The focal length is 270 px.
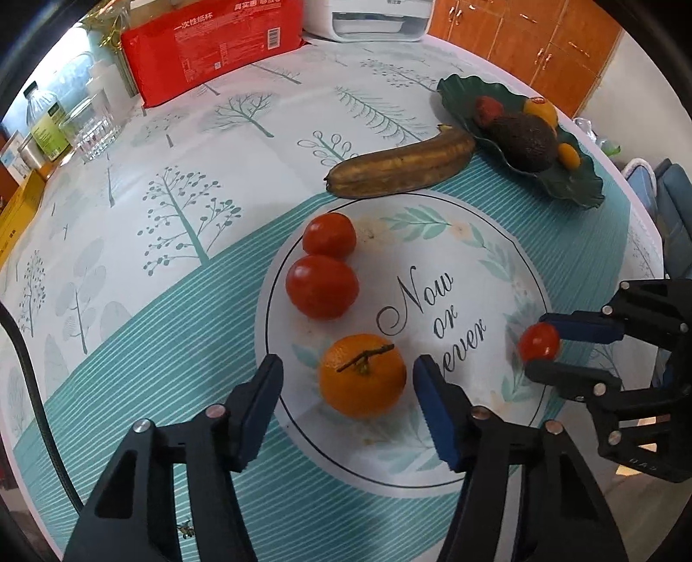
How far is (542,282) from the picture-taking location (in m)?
0.164

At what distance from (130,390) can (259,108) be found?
0.930 feet

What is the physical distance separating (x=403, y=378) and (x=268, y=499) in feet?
0.327

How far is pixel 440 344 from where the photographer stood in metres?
0.144

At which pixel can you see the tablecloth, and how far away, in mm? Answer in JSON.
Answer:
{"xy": [172, 182], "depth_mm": 182}

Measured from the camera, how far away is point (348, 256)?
0.160m

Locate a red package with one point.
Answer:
(212,43)

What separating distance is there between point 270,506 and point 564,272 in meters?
0.271

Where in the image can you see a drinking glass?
[93, 128]

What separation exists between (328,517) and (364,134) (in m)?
0.284

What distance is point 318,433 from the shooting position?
12.4 cm

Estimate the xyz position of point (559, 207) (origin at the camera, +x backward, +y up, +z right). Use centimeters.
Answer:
(-19.7, 8.8, 22.3)

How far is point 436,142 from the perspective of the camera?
16.3cm

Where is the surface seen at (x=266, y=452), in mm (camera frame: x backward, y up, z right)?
(-118, -85, -41)

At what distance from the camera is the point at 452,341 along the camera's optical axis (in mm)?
145

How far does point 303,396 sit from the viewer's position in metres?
0.131

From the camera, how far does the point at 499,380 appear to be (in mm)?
137

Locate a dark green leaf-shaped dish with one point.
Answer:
(575, 182)

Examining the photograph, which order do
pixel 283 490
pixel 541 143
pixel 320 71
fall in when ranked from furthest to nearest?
pixel 320 71, pixel 541 143, pixel 283 490

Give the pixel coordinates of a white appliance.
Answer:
(381, 19)

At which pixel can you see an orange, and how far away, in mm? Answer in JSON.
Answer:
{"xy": [362, 374], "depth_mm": 105}

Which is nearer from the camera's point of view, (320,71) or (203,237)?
(203,237)

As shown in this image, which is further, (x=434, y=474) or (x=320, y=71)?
(x=320, y=71)
